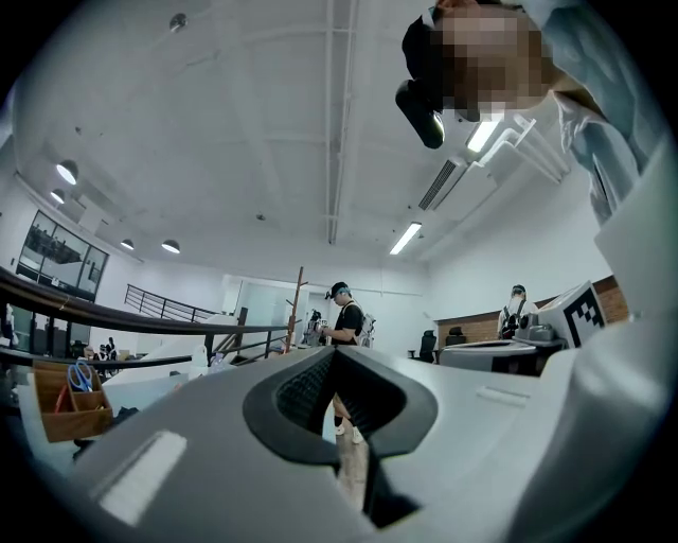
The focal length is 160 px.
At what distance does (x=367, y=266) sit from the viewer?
4292 millimetres

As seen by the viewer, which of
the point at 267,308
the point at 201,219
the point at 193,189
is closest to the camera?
the point at 193,189

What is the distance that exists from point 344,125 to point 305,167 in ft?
3.587

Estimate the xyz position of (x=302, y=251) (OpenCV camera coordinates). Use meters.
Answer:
(-0.877, -0.416, 4.381)

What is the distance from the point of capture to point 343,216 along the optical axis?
3424mm

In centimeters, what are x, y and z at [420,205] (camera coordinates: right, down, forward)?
(128.1, -91.8, 212.8)

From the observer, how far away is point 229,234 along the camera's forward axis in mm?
4337

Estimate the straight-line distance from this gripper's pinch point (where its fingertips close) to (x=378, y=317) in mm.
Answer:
4114

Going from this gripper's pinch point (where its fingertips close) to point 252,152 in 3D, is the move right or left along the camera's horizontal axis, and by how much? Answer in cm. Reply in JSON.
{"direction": "left", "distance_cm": 137.4}

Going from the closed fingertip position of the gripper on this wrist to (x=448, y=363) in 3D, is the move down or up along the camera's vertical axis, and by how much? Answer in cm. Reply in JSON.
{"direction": "down", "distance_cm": 4.1}

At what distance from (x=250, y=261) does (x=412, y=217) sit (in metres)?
4.254

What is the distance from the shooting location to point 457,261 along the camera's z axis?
3.166 m

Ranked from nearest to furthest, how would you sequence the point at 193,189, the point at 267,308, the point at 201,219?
the point at 193,189, the point at 201,219, the point at 267,308

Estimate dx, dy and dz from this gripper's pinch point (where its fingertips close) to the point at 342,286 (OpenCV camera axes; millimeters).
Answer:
(89, 170, 1652)

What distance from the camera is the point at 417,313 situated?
3.879m

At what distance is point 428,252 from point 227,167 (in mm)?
5203

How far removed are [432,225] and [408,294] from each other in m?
1.890

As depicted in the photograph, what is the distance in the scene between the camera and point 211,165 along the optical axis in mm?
2376

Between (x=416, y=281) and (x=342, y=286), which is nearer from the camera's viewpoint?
(x=342, y=286)

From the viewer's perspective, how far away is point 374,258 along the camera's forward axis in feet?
14.336

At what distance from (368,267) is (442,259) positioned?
1.988 m

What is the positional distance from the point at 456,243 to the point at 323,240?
3447mm

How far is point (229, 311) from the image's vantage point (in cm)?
455.0

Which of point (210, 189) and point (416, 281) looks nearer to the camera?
point (210, 189)

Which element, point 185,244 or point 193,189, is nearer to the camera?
point 193,189

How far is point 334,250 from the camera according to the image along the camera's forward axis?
174.36 inches

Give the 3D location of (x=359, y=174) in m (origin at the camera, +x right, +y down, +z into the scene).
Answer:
(0.434, -1.561, 2.464)
